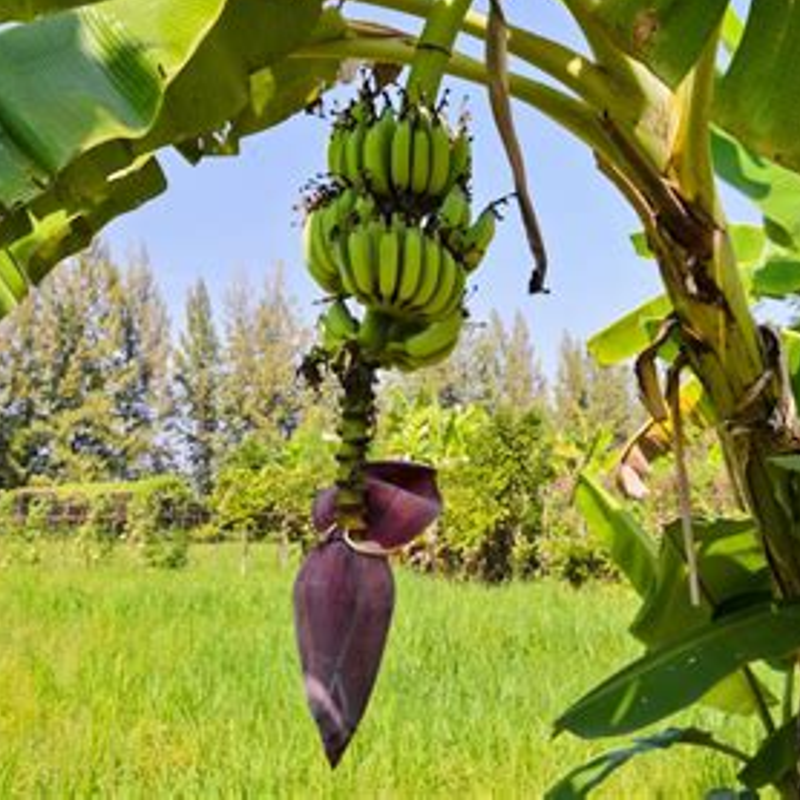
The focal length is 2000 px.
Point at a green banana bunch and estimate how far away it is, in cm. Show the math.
Pixel: (395, 231)
Opposite edges: (392, 366), (401, 96)
Size in the image = sqrt((401 - 392)**2 + (366 - 96)**2) = 270 px
True size ~ 38.2 cm
Distance = focal length * true size / size in the image = 2000 * 38.2 / 270 = 283.0 cm
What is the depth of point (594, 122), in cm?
325.9
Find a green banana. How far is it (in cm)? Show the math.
Pixel: (387, 263)
Opposite edges: (387, 303), (392, 223)
Size in the image = sqrt((392 - 387)**2 + (303 - 223)**2) = 80 px
True size ~ 11.1 cm
Distance = focal length * true size / size in the image = 2000 * 11.1 / 80 = 277.5 cm
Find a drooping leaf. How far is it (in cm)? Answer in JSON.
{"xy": [694, 666], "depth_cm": 333.1}
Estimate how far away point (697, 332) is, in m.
3.239
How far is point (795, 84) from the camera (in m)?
2.698
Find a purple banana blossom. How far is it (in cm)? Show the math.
Pixel: (355, 597)
Opposite edges: (329, 761), (392, 464)
Size in the image = sqrt((392 - 329)**2 + (761 - 464)**2) = 304 px
True size ~ 39.7 cm
Distance = focal length * true size / size in the image = 2000 * 39.7 / 304 = 261.2 cm
